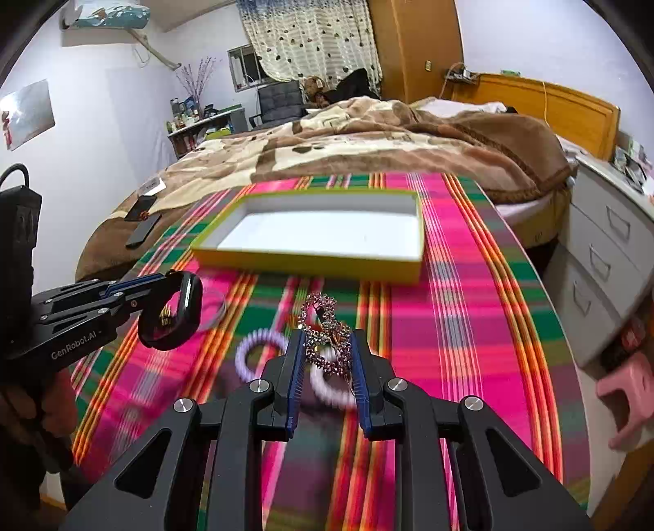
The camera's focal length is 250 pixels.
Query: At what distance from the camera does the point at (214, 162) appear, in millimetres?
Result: Roughly 950 millimetres.
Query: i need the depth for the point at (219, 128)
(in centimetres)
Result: Roughly 207.6 centimetres.
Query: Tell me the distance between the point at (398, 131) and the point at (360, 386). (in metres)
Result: Roughly 1.161 metres.
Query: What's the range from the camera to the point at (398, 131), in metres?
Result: Roughly 0.967 metres.
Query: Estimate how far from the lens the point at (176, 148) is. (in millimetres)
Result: Roughly 2058 millimetres.
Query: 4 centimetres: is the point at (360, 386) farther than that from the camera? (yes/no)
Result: Yes.
